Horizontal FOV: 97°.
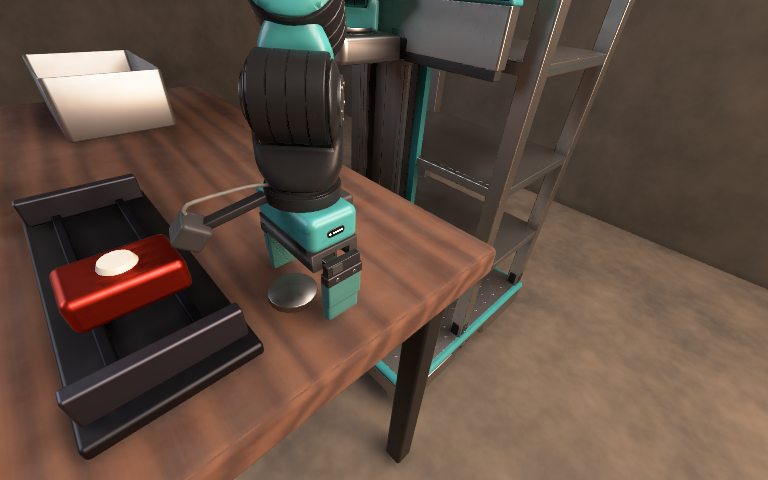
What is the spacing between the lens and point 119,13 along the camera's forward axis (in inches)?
81.55

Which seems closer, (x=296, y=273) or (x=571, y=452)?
(x=296, y=273)

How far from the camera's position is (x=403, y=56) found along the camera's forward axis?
2.391 ft

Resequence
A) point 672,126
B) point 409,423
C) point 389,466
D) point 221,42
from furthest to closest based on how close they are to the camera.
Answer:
point 221,42
point 672,126
point 389,466
point 409,423

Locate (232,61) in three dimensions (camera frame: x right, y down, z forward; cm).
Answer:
(-116.9, -137.8, 262.6)

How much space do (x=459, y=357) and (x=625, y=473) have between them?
1.698 feet

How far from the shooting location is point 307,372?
1.025 feet

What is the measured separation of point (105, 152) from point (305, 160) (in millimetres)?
610

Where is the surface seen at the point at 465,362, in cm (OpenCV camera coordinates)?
(27.8, 41.7, 116.0)

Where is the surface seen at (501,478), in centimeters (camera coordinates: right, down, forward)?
(30.6, 62.2, 88.8)

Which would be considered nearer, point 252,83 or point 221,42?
point 252,83

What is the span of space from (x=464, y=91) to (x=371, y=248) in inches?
84.70

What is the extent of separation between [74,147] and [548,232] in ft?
6.248

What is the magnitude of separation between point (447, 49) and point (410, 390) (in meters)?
0.673

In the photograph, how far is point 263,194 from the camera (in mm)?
292

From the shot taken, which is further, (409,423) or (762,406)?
(762,406)

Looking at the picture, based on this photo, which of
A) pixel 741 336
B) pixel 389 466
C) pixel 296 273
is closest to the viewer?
pixel 296 273

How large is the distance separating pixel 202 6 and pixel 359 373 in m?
2.910

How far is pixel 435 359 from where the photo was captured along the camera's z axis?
100.0 cm

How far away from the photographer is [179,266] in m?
0.299

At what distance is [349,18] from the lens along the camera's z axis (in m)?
0.687

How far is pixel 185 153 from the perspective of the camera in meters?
0.672

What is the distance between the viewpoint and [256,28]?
263.6cm
